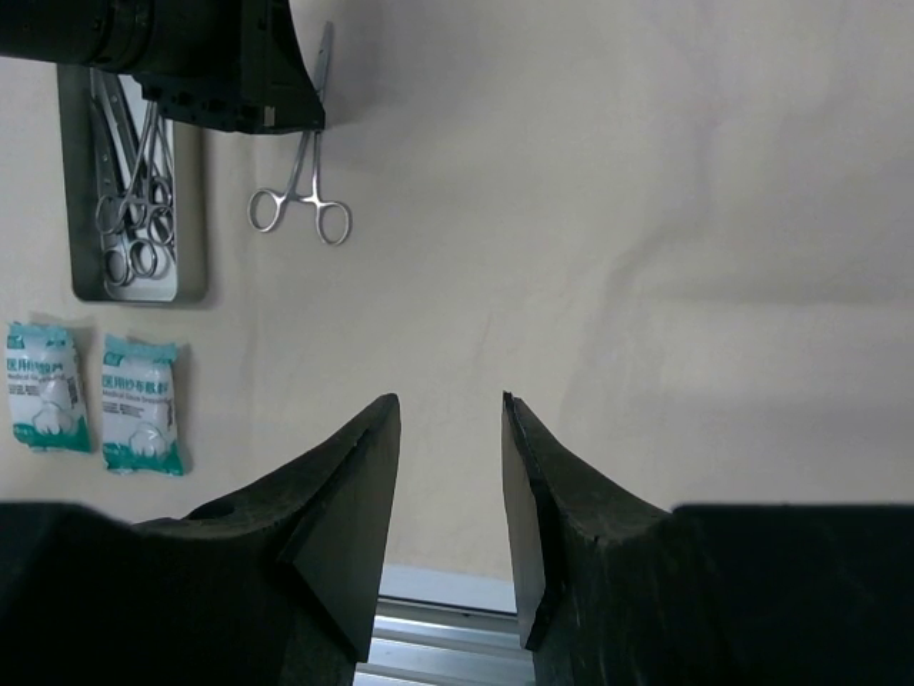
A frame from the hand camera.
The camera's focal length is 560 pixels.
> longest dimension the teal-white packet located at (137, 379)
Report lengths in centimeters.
Roughly 9.3 cm
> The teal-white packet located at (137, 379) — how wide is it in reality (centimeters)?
Roughly 5.2 cm
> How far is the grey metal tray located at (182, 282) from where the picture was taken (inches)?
Roughly 14.9 in
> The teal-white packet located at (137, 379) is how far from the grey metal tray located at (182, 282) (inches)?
Roughly 3.0 in
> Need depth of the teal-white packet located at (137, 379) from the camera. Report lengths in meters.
Roughly 0.390 m
